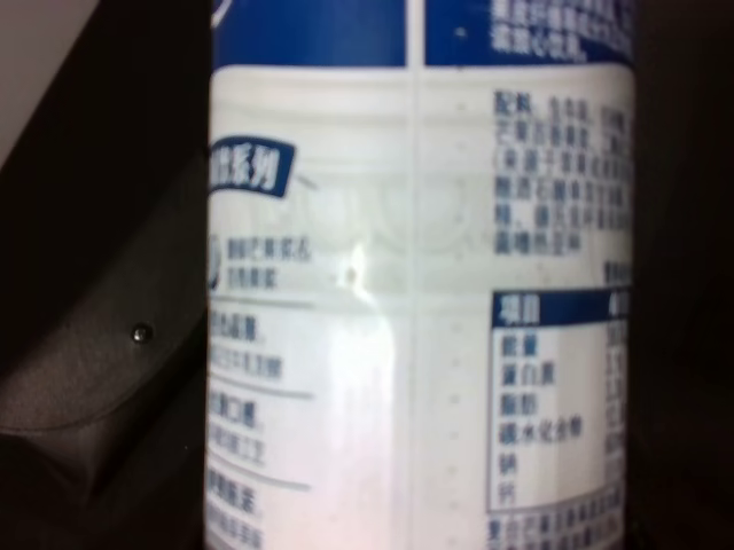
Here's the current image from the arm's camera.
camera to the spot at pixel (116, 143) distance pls Around 0.400 metres
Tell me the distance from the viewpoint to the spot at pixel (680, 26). Around 0.321 metres
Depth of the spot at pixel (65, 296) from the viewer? Around 0.373 metres
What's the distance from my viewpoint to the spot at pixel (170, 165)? Around 0.383 metres
